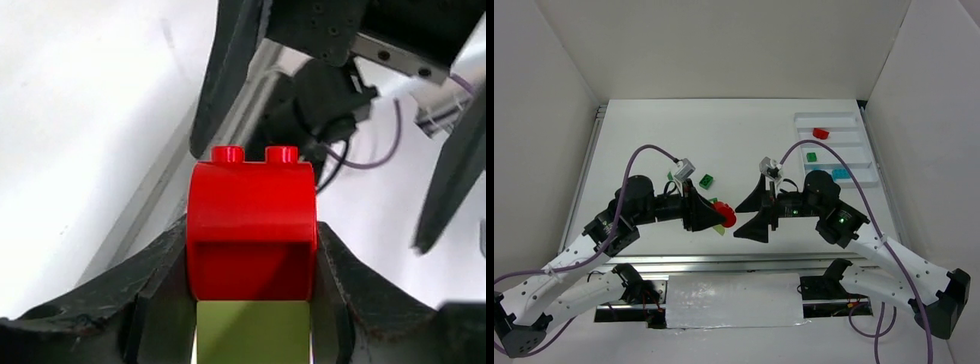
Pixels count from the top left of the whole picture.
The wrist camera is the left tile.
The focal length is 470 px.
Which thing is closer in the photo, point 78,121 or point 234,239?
point 234,239

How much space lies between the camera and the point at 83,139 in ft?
1.467

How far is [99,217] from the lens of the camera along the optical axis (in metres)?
0.428

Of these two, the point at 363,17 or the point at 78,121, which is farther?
the point at 78,121

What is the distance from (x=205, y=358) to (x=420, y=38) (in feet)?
0.511

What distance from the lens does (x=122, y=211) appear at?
44.5 centimetres

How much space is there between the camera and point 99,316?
0.073m

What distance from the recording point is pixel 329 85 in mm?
472

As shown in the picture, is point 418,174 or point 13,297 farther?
point 418,174

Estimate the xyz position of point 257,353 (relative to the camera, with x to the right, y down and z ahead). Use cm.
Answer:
(0.4, 4.4, 12.2)

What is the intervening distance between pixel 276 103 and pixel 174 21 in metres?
0.158

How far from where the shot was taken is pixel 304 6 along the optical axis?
19.9 cm

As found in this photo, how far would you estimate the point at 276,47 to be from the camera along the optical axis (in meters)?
0.679

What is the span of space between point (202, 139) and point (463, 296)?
652mm

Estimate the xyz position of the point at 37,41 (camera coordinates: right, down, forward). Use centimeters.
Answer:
(-19.4, -13.4, 45.7)

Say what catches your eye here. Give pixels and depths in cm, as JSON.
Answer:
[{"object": "red brick", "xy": [251, 246], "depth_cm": 11.8}]

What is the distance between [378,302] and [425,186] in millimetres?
727

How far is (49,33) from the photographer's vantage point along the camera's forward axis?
1.534 ft
